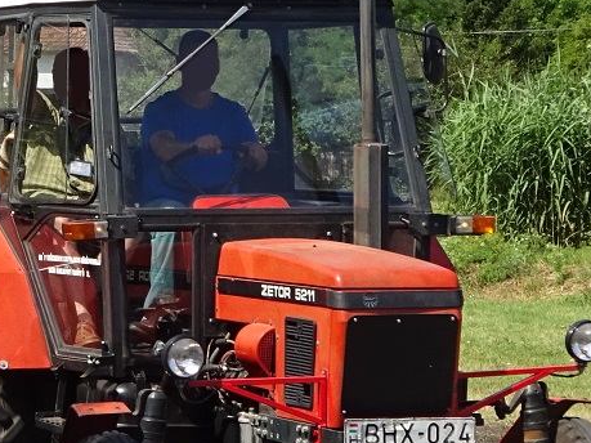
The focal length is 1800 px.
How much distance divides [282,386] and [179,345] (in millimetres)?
502

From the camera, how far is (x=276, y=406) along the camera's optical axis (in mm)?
6842

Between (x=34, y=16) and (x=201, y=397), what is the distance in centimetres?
186

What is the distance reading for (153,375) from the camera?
23.9 ft

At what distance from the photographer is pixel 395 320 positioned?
6.65 metres

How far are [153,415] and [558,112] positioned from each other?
1714cm

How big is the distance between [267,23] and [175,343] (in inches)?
68.0

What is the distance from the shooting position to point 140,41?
738 centimetres

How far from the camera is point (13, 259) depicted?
25.2ft

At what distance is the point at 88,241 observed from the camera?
725 cm

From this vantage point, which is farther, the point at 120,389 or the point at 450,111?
the point at 450,111

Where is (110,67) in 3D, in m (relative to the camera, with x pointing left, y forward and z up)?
(0.76, 7.30, 0.63)

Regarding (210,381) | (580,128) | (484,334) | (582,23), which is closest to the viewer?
(210,381)

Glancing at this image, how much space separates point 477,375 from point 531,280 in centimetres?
1425

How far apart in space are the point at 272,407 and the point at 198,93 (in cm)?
140

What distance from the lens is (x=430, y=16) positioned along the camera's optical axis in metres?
52.6

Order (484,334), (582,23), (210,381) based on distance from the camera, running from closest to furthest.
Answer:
(210,381)
(484,334)
(582,23)

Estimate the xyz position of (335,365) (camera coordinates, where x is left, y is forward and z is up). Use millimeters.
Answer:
(-144, 6582, -522)

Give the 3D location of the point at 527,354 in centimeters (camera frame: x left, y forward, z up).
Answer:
(-198, 1561, -114)

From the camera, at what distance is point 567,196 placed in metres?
23.0

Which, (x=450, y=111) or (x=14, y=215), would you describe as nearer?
(x=14, y=215)

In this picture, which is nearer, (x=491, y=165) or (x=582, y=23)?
(x=491, y=165)

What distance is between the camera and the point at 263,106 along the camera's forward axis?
7600 millimetres
